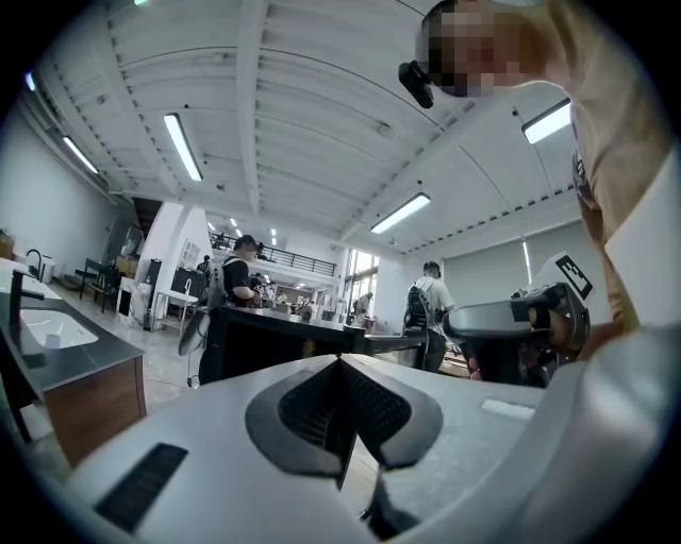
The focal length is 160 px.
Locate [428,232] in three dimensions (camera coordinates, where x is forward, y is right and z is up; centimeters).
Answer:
(306.1, 182.6, 89.4)

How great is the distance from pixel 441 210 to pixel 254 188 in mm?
3121

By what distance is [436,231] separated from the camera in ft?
9.686

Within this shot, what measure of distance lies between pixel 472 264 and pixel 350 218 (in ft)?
8.546

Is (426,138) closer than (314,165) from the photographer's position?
Yes

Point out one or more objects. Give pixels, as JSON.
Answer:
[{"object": "fridge", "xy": [270, 342]}]

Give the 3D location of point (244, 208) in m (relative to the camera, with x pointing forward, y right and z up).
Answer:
(2.928, -1.995, 1.379)

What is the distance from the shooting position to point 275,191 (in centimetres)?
255.4

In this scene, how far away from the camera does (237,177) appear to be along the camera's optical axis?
2214 millimetres

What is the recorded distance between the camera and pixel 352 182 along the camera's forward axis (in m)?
2.169

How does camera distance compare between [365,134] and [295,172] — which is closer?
[365,134]

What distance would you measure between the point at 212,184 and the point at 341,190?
2.453 m

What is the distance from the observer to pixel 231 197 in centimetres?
272.6

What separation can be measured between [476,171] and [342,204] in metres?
2.090

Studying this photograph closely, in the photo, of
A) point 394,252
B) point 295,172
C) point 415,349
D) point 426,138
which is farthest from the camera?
point 394,252

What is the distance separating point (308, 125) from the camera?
137.3 centimetres

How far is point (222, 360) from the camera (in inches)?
13.53

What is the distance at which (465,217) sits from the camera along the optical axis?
7.645 ft
